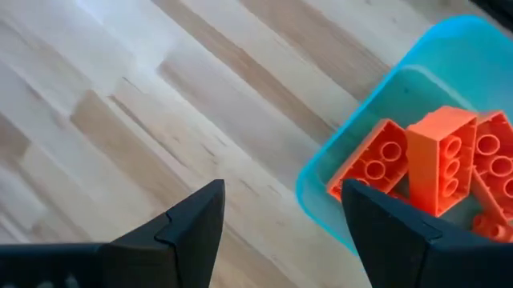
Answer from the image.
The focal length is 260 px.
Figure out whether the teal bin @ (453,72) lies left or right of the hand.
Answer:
right
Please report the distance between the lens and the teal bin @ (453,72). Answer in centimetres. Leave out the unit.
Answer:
18.5
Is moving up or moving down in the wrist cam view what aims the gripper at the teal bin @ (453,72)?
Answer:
up
